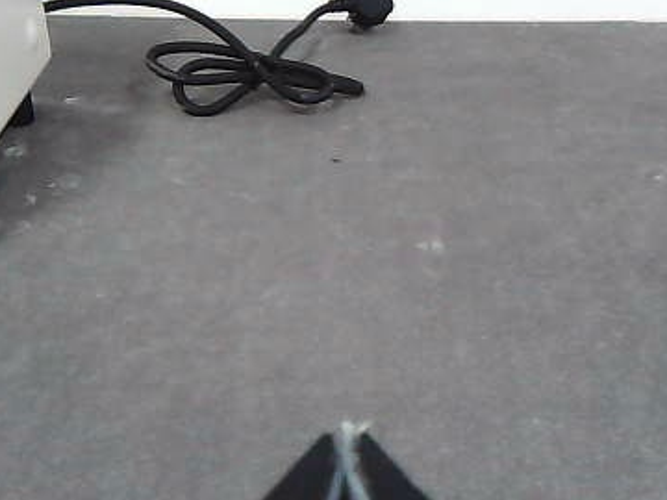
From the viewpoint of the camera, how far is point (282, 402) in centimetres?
31.3

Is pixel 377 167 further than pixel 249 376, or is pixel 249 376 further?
pixel 377 167

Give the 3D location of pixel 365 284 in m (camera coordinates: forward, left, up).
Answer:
(0.384, -0.015, -0.016)

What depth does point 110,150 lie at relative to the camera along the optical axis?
19.62 inches

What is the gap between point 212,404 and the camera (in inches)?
12.22

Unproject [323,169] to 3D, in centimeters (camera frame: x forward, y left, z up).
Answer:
(48.6, 0.6, 4.7)

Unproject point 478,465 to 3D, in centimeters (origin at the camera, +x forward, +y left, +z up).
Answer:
(28.8, -5.1, -7.5)

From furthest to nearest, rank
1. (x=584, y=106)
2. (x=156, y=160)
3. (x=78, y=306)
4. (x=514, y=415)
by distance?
(x=584, y=106)
(x=156, y=160)
(x=78, y=306)
(x=514, y=415)

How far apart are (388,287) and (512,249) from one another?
74 millimetres

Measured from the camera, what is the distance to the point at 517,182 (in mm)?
478

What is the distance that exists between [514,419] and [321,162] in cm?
23.3

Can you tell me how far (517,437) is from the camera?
30.0 centimetres

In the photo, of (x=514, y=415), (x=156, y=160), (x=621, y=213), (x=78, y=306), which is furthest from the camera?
(x=156, y=160)

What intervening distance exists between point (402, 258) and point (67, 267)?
6.19 inches

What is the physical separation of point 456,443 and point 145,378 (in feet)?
0.398

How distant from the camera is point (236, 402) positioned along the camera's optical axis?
0.312 m

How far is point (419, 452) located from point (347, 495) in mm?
192

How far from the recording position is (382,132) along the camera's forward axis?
0.534 meters

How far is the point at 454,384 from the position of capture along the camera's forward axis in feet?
1.064

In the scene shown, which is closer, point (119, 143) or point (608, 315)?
point (608, 315)

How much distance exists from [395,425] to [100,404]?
0.358ft

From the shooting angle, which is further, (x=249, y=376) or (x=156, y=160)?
(x=156, y=160)

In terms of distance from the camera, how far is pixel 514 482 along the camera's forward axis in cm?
28.1
